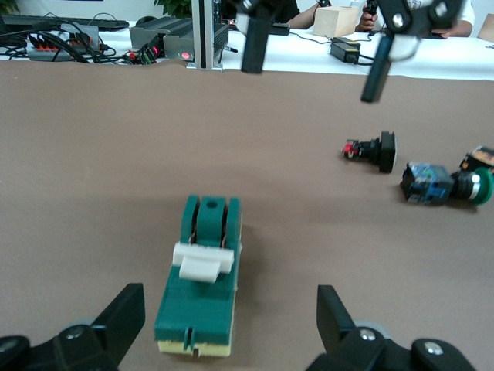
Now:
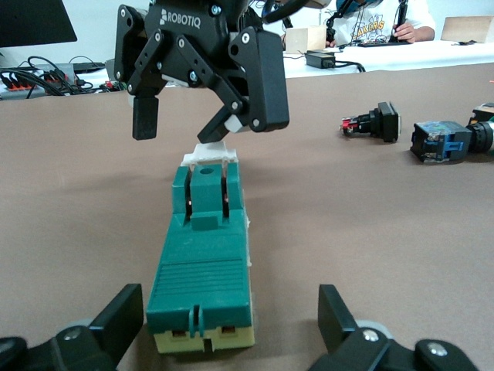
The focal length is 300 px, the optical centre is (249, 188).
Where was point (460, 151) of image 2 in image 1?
[441, 198]
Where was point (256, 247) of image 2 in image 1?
[245, 269]
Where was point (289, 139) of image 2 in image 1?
[293, 154]
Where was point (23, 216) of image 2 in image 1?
[55, 206]
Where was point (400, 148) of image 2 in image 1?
[392, 181]
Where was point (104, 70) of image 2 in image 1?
[127, 31]
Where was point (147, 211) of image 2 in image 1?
[159, 217]
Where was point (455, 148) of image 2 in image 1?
[437, 194]
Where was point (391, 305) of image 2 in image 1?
hidden
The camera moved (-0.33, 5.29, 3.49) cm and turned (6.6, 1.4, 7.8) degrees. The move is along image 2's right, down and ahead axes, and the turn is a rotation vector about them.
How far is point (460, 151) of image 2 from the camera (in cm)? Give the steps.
In image 1: (441, 198)
Lens distortion: small
Without the rotation = (441, 198) rotated by (-6.6, -1.4, -7.8) degrees = (434, 207)
Parallax in y = 207 − 151 = 56 px
Pixels from centre = 207 − 188 = 19 px
Depth = (focal length × move down − pixels from centre × move ahead) / parallax = (300 × 5.29 − 19 × 3.49) / 56 = (1587 − 66.31) / 56 = 1520.69 / 56 = 27.2 cm
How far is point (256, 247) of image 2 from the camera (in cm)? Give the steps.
In image 1: (245, 269)
Lens distortion: small
Without the rotation = (245, 269) rotated by (-6.6, -1.4, -7.8) degrees = (251, 308)
Parallax in y = 308 − 247 = 61 px
Pixels from centre = 308 − 188 = 120 px
Depth = (focal length × move down − pixels from centre × move ahead) / parallax = (300 × 5.29 − 120 × 3.49) / 61 = (1587 − 418.8) / 61 = 1168.2 / 61 = 19.2 cm
